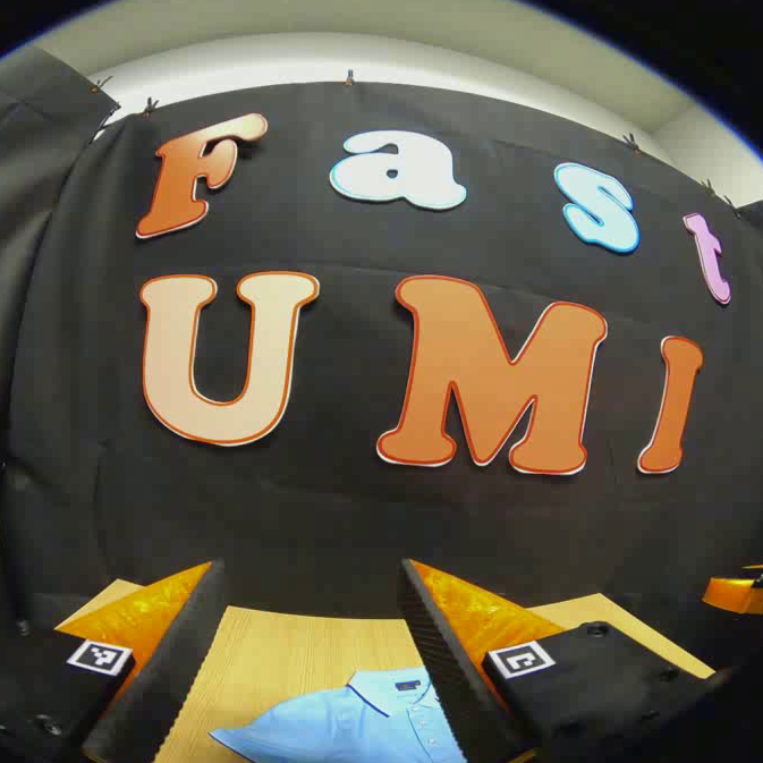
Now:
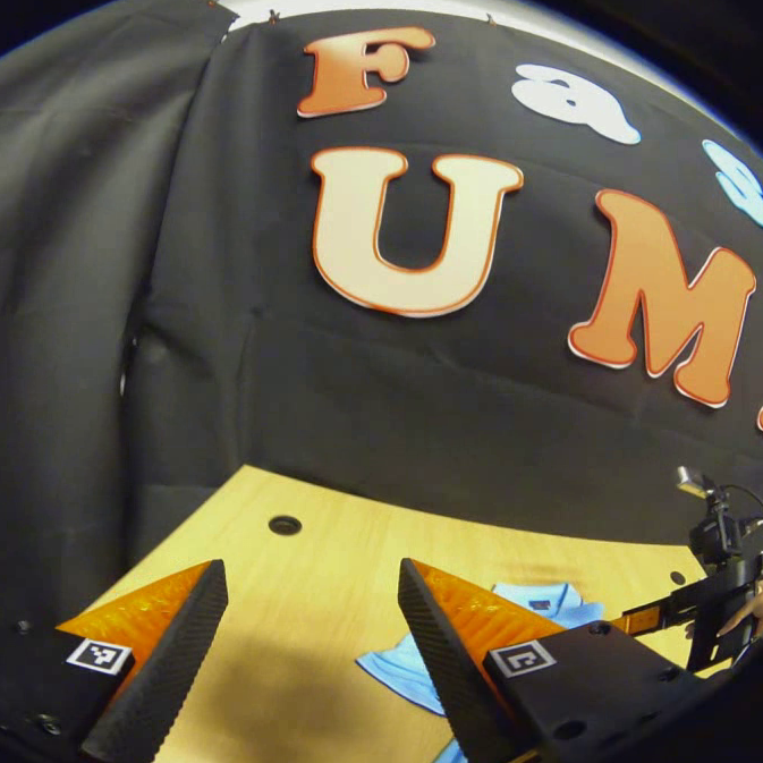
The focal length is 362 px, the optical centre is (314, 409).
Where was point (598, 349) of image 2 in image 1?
[410, 453]
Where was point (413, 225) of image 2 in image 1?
[222, 353]
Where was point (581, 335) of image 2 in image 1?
[389, 442]
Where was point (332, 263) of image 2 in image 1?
[158, 399]
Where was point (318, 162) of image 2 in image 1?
[145, 293]
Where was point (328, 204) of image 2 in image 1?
[152, 338]
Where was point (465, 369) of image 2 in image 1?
[282, 488]
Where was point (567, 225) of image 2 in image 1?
[366, 328]
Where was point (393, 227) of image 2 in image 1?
[206, 357]
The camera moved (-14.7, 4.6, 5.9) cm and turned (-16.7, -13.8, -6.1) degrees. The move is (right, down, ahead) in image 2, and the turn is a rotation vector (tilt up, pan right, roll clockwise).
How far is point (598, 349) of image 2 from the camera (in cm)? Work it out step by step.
In image 1: (410, 453)
Lens distortion: too large to triangulate
Depth ~ 39.1 cm
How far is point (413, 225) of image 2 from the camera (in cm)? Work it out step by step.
In image 1: (222, 353)
Lens distortion: too large to triangulate
Depth ~ 47.3 cm
